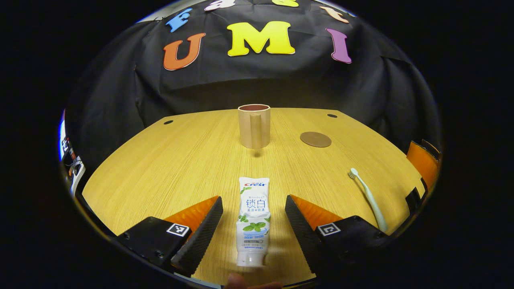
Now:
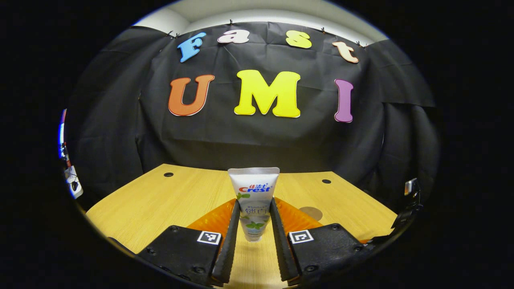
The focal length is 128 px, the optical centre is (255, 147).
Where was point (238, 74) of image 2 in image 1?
[228, 27]
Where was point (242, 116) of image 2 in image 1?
[236, 57]
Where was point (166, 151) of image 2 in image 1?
[165, 103]
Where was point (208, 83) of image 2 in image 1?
[199, 39]
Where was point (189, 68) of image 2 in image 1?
[180, 33]
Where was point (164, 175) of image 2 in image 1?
[164, 123]
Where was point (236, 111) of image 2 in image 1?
[229, 54]
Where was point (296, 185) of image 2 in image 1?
[298, 116]
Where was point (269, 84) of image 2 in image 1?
[259, 30]
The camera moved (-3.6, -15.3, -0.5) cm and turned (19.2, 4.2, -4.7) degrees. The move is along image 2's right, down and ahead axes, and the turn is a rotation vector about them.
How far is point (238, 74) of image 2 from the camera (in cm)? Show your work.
Same point in image 1: (228, 27)
Lens distortion: too large to triangulate
Depth ≈ 59.1 cm
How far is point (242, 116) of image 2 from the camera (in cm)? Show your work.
Same point in image 1: (236, 57)
Lens distortion: too large to triangulate
Depth ≈ 62.2 cm
